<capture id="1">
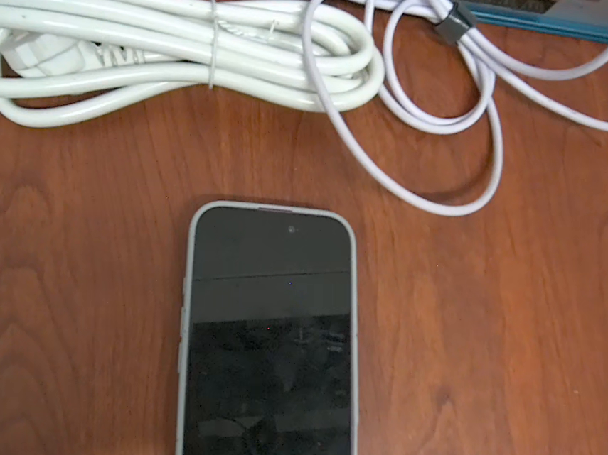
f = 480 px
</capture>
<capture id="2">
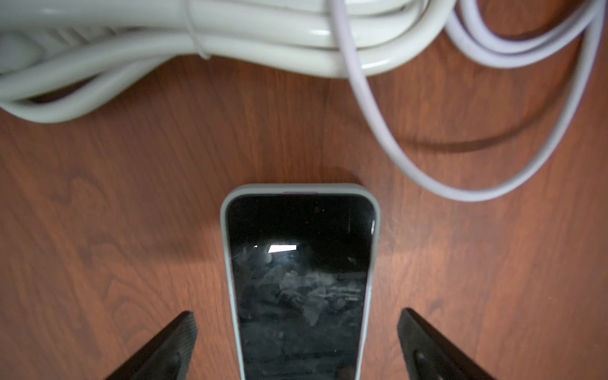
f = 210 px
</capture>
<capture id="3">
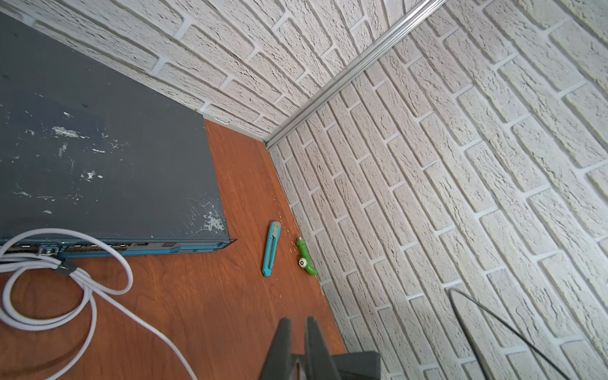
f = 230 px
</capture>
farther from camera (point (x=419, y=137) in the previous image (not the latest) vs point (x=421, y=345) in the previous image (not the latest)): point (x=419, y=137) in the previous image (not the latest)
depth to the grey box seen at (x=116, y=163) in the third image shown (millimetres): 308
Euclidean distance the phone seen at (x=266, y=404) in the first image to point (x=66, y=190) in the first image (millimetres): 121
